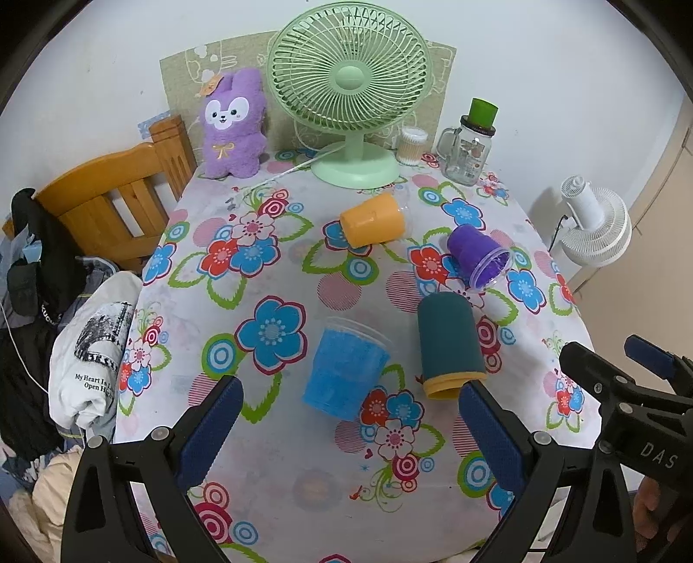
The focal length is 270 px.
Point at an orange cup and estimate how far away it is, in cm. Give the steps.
Location: (375, 221)
Endpoints: (345, 237), (400, 210)
Span in pixels = √((400 − 345)² + (237 − 210)²) = 61 px
True span ≈ 8.1 cm
Distance from the camera = focal length × true span / span in pixels = 270 × 8.1 / 61 = 35.9 cm
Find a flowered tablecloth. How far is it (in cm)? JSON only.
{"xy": [269, 455], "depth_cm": 22.7}
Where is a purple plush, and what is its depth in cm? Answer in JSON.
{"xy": [234, 126], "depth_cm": 37.2}
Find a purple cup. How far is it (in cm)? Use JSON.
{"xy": [477, 256], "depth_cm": 30.6}
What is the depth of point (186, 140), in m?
0.421
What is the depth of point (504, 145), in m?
0.533
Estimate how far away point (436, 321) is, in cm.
26.3
